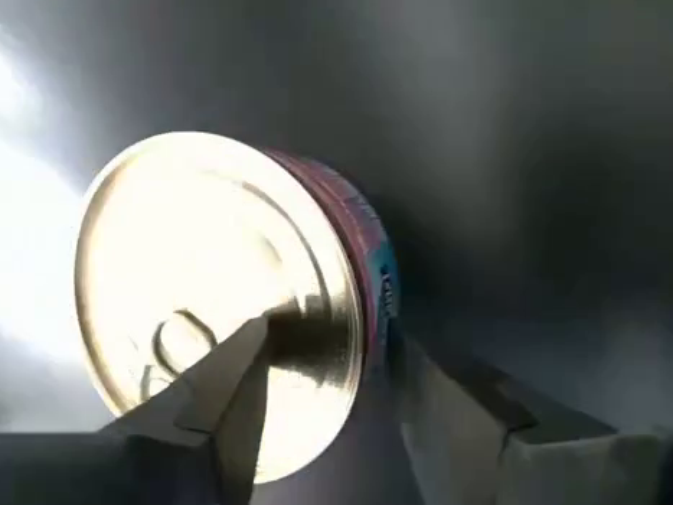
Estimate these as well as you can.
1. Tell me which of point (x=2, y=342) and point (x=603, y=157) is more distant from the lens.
point (x=2, y=342)
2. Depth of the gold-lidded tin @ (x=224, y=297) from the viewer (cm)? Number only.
10.0
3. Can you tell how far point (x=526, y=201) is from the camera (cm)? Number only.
11.4
